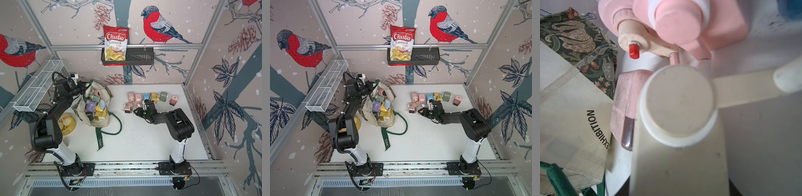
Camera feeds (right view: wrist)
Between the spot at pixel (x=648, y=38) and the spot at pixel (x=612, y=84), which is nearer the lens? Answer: the spot at pixel (x=648, y=38)
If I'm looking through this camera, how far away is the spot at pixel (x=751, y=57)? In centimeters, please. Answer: 7.6 centimetres
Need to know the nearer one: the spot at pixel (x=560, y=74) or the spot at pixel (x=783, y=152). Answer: the spot at pixel (x=783, y=152)
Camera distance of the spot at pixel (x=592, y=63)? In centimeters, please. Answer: 24.7 centimetres
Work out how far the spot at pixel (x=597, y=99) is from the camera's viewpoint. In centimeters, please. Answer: 25.8 centimetres
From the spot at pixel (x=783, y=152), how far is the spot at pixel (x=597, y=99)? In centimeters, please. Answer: 30.4 centimetres
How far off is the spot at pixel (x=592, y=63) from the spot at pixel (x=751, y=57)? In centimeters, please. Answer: 28.5 centimetres
